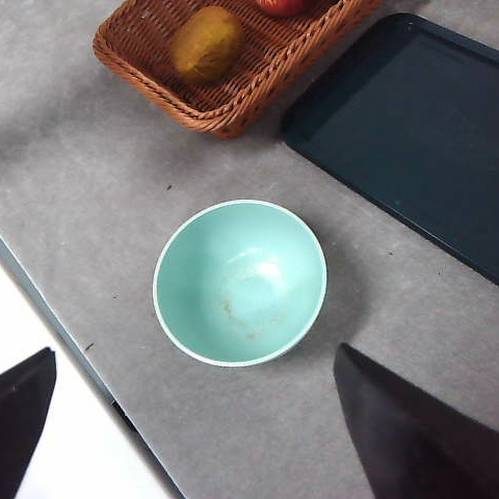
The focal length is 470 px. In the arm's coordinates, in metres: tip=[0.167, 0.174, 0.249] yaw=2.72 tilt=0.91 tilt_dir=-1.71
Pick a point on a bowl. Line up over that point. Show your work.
Bowl: pixel (239, 283)
Going straight down, the gripper lands at: (306, 446)
Offset right in the picture ~ -0.039 m
Offset up in the picture ~ 0.118 m
Picture right, in the arm's axes = (cos(yaw), sin(yaw)) = (cos(2.72), sin(2.72)) = (-0.912, 0.409)
Picture up, in the arm's axes = (-sin(yaw), cos(yaw)) = (-0.409, -0.912)
Move = offset right * picture right + offset up * picture up = -0.039 * (-0.912, 0.409) + 0.118 * (-0.409, -0.912) = (-0.013, -0.124) m
Target = tip + move = (0.167, 0.174) + (-0.013, -0.124) = (0.154, 0.050) m
Length of the move = sqrt((-0.013)**2 + (-0.124)**2) = 0.125 m
Lined up to begin with (within 0.02 m)? 0.125 >= 0.02, so no
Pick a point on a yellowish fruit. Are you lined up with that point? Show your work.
Yellowish fruit: pixel (208, 44)
Going straight down, the gripper lands at: (306, 446)
Offset right in the picture ~ -0.044 m
Offset up in the picture ~ 0.321 m
Picture right, in the arm's axes = (cos(yaw), sin(yaw)) = (cos(2.72), sin(2.72)) = (-0.912, 0.409)
Picture up, in the arm's axes = (-sin(yaw), cos(yaw)) = (-0.409, -0.912)
Move = offset right * picture right + offset up * picture up = -0.044 * (-0.912, 0.409) + 0.321 * (-0.409, -0.912) = (-0.091, -0.311) m
Target = tip + move = (0.167, 0.174) + (-0.091, -0.311) = (0.076, -0.137) m
Length of the move = sqrt((-0.091)**2 + (-0.311)**2) = 0.324 m
Lined up (within 0.02 m)? 0.324 >= 0.02, so no
